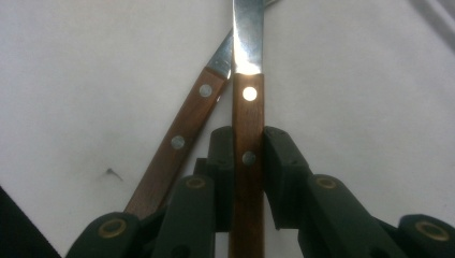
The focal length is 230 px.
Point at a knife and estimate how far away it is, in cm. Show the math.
Pixel: (247, 108)
Opposite edges: (233, 128), (263, 129)
Size in pixels = sqrt((263 - 233)**2 + (129 - 128)**2) = 30 px
Physical size ~ 1.1 cm
Distance = focal length * physical size / size in pixels = 230 * 1.1 / 30 = 8.4 cm
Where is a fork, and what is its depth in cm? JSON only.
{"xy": [185, 133], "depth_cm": 11.0}
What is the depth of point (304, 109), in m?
0.120
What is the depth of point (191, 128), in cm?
11.0
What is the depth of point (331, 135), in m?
0.120
